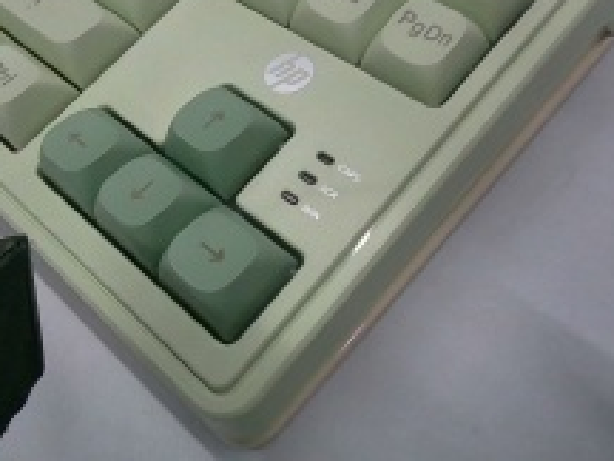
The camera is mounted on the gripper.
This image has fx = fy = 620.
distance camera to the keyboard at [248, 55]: 5.0 in
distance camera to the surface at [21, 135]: 5.0 in
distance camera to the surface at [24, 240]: 3.3 in
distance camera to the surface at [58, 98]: 5.1 in
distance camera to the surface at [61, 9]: 5.3 in
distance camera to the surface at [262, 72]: 4.9 in
